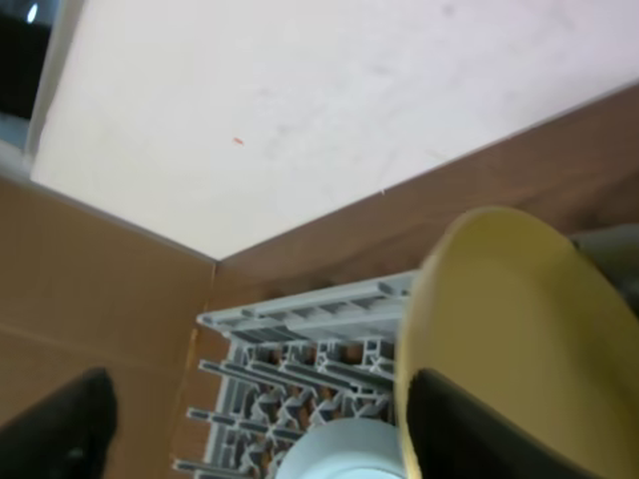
The fingertips would draw even with the yellow plate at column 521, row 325 after a forward move of 6.5 cm.
To bring the tool in line with the yellow plate, nudge it right.
